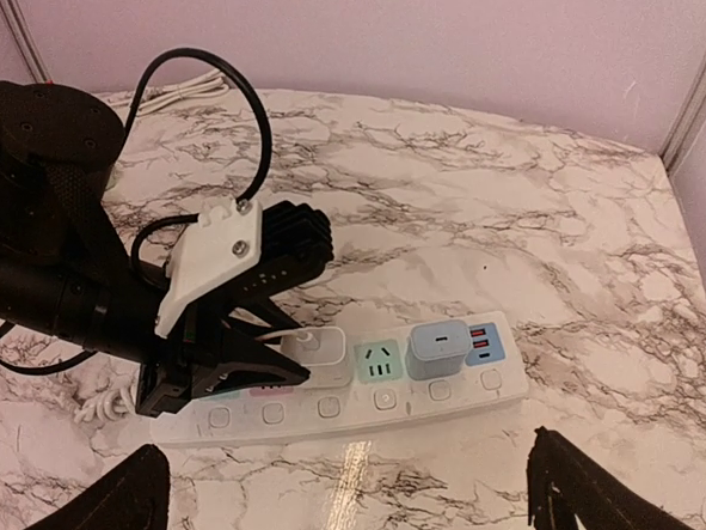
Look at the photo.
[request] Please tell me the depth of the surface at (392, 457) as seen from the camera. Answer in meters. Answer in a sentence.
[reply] From where the picture was taken, the surface at (392, 457) is about 0.295 metres away.
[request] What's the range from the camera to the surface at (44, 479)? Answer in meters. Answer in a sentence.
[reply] From where the picture was taken, the surface at (44, 479) is about 0.269 metres away.
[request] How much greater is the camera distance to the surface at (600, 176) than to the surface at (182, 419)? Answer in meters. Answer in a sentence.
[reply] Measured from the camera, the surface at (600, 176) sits behind the surface at (182, 419) by 0.189 metres.
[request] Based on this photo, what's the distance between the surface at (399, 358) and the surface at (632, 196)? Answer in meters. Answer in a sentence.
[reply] The vector from the surface at (399, 358) to the surface at (632, 196) has a length of 0.393 metres.
